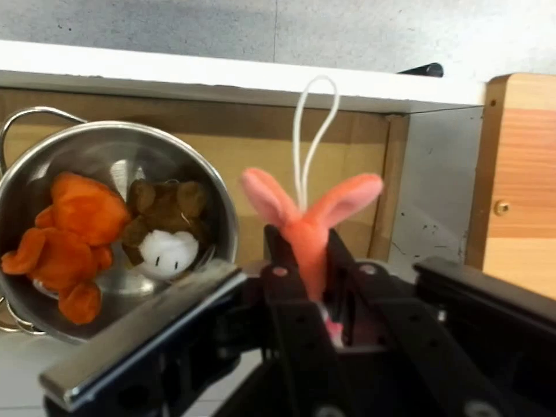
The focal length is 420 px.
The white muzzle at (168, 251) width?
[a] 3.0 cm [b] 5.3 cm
[a]
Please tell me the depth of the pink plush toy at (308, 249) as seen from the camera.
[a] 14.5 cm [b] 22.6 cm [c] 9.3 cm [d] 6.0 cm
[a]
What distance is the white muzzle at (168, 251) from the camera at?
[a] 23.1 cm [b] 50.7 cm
[a]
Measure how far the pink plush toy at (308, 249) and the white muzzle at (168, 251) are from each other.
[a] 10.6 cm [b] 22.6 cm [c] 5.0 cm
[a]
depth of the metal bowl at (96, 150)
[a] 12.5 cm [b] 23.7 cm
[b]
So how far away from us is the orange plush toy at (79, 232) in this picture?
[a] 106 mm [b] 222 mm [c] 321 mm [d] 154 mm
[b]
